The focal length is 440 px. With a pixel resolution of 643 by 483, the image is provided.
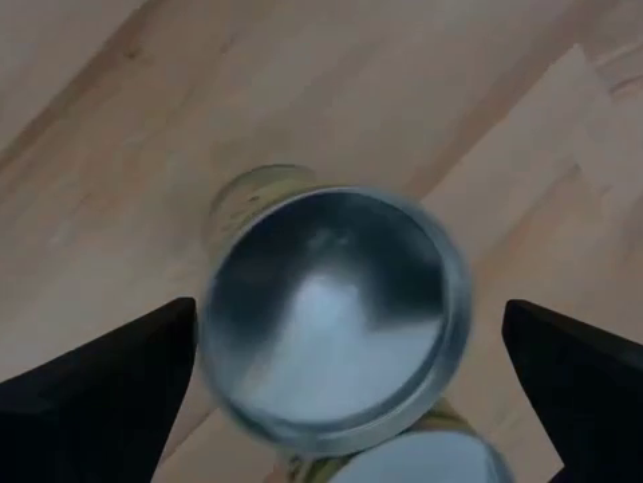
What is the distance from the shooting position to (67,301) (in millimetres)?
180

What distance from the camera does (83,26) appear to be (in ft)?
0.524

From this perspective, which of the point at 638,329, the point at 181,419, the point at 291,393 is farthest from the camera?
the point at 638,329

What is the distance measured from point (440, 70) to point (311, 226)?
0.131 metres

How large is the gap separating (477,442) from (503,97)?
155mm

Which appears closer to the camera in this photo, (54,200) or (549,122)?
(54,200)

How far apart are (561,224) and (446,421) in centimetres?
15.2

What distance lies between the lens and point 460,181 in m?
0.210

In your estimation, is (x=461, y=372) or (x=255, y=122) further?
(x=461, y=372)

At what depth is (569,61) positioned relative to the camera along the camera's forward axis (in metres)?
0.209

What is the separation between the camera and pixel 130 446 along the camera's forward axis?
0.074 meters

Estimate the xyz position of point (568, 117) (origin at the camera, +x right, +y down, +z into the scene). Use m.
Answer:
(0.123, -0.062, 0.215)

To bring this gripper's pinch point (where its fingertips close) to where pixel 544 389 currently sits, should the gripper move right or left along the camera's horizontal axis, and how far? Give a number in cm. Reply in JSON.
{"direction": "right", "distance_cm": 3.8}

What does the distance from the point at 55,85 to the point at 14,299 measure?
0.288ft

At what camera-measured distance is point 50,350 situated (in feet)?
0.601

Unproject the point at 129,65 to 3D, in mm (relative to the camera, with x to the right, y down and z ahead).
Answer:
(-74, -68, 166)

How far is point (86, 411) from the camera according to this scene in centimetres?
6.2

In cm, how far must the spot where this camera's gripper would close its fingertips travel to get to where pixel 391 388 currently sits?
2.0

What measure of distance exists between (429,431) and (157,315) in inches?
3.15

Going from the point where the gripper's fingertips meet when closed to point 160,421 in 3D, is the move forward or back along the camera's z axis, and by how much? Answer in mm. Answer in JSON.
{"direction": "back", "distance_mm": 24}

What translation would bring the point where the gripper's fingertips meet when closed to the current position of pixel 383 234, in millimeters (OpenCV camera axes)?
(6, -22, -5)

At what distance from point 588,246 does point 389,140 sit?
0.132 metres

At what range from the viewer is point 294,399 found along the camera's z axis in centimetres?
10.7

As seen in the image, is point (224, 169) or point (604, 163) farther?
point (604, 163)

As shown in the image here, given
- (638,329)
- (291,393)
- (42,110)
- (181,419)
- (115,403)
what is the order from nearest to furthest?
(115,403)
(291,393)
(42,110)
(181,419)
(638,329)

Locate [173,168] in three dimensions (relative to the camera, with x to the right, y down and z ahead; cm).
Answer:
(-6.1, -3.0, 17.9)

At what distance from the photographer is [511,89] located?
0.205m
